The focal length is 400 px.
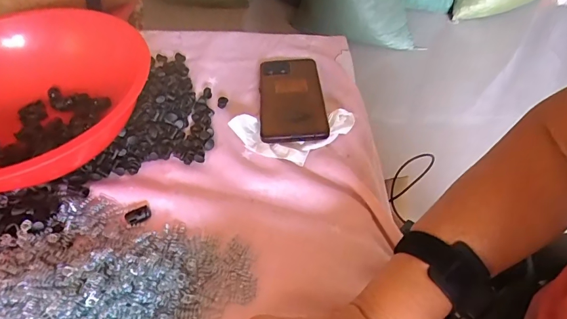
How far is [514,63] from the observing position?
5.863 feet

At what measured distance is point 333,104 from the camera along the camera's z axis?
48.0 centimetres

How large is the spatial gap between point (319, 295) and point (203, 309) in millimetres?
95

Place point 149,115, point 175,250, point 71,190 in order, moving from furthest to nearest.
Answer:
point 149,115 > point 71,190 > point 175,250

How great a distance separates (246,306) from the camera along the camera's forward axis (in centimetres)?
32.3

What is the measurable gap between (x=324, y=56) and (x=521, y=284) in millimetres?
357

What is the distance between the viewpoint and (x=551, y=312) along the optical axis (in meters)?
0.26

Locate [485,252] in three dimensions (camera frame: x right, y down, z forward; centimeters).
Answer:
(14.4, 6.6, 28.2)

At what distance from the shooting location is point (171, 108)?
45.6 centimetres

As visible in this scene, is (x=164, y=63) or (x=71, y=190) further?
(x=164, y=63)

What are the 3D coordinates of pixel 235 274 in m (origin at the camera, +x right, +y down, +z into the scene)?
(-0.041, 0.099, 0.339)

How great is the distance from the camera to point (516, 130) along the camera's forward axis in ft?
1.05

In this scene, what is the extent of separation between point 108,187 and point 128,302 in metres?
0.14

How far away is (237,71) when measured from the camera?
540 millimetres

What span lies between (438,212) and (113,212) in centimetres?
29.4

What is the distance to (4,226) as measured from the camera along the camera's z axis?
35.7 cm

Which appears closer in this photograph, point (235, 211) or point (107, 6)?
point (235, 211)

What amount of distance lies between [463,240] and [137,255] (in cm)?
25.9

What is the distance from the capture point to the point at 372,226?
366mm

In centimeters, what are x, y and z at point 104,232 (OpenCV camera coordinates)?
(-16.5, 6.7, 36.6)

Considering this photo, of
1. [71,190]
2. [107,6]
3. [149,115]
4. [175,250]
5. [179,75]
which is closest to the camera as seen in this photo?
[175,250]

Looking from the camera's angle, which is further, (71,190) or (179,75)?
(179,75)

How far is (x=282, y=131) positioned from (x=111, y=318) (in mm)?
235
